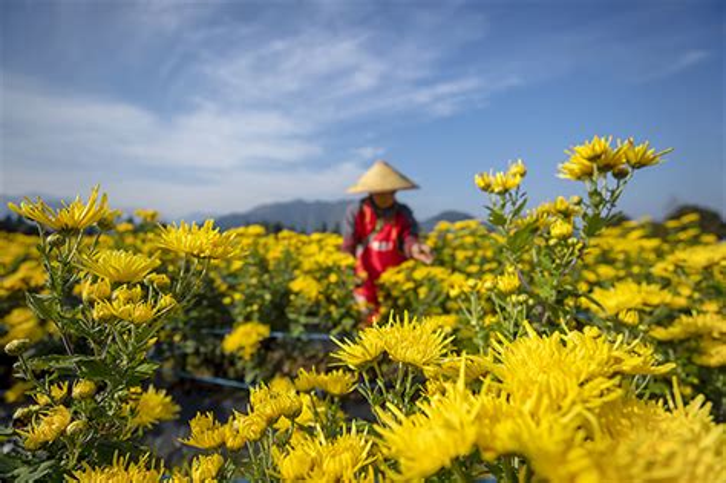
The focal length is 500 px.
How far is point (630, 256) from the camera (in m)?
3.630
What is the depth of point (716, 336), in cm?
168.7
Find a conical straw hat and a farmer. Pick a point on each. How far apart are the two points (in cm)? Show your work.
Conical straw hat: at (382, 180), depth ≈ 300.5 cm
Farmer: at (380, 230), depth ≈ 304.5 cm
Offset in the image plane ≈ 30.5 cm
Depth offset = 304.5 - 300.5 = 4.0 cm
Straight-line distance = √(offset in the image plane² + depth offset²) = √(30.5² + 4.0²) = 30.8 cm
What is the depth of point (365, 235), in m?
3.063
